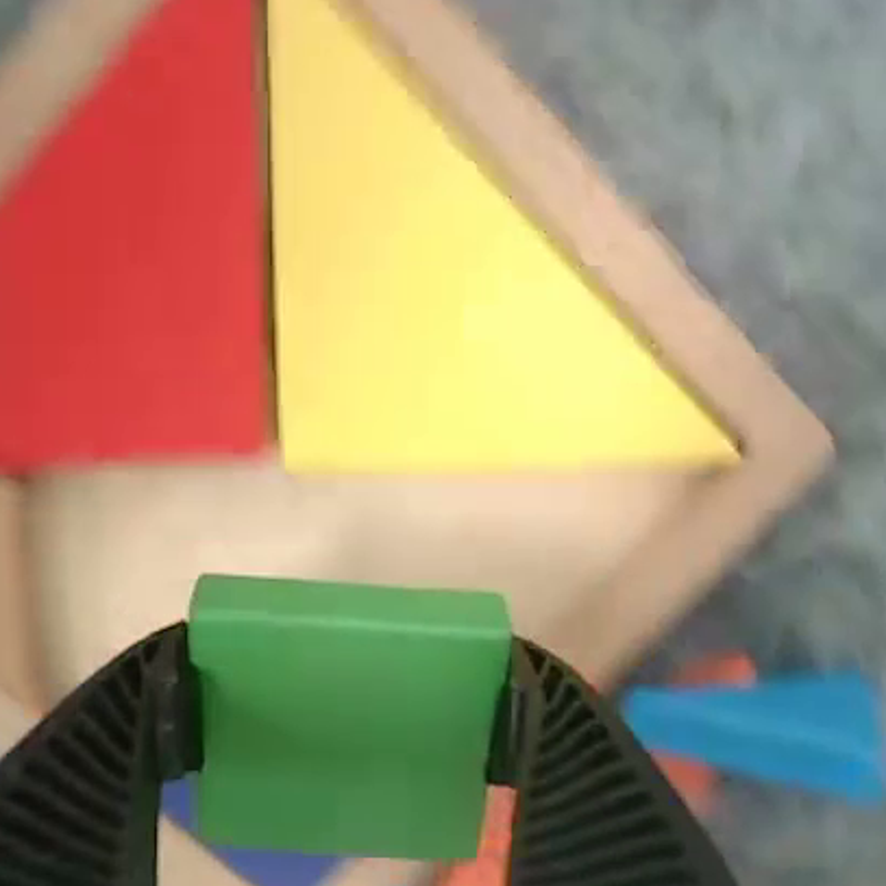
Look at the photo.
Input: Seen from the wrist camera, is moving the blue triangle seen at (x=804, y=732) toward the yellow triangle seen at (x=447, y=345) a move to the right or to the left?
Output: left
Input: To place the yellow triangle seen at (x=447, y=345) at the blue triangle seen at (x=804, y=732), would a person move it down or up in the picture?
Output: down
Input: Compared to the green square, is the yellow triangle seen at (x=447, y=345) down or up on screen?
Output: up
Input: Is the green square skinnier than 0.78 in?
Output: No.
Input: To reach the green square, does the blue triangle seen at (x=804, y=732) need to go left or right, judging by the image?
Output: left
